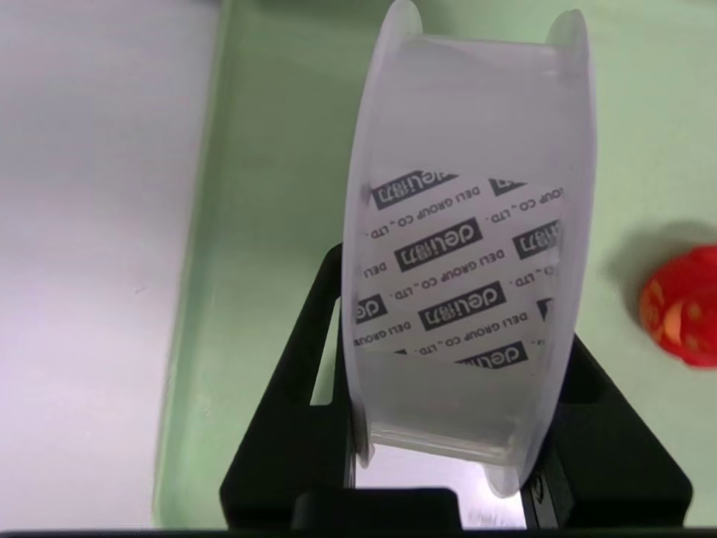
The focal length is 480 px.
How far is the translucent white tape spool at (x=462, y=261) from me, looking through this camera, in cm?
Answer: ~11.0 cm
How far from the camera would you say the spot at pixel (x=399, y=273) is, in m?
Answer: ~0.113 m
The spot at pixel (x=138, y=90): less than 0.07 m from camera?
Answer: no
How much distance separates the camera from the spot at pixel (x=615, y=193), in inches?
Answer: ~7.1 in
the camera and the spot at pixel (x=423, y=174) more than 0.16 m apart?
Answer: no
